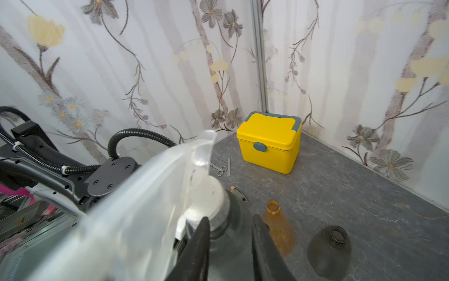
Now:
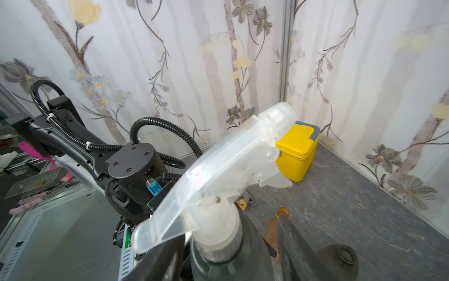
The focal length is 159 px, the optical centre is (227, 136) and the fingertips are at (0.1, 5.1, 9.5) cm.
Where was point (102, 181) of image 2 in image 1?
[84, 205]
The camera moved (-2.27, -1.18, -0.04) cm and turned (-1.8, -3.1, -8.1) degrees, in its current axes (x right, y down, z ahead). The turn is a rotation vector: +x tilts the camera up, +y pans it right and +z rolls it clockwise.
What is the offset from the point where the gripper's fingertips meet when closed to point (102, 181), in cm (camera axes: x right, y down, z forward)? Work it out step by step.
Same point in image 1: (84, 205)
Lens distortion: small
Without the rotation = (84, 205) rotated by (1.8, 3.1, 8.1) degrees = (93, 177)
Parallax in x = 93 - 102 = -9 px, too small to triangulate
Depth by eye ≈ 25.8 cm
Right of the camera ≈ -20.5 cm
Down from the camera ≈ 6.8 cm
From the fingertips = (right, down, depth) - fingertips = (-20.5, 6.8, 25.8) - (0.1, 5.1, 9.5) = (-20.6, 1.7, 16.3) cm
Between the fingers? no
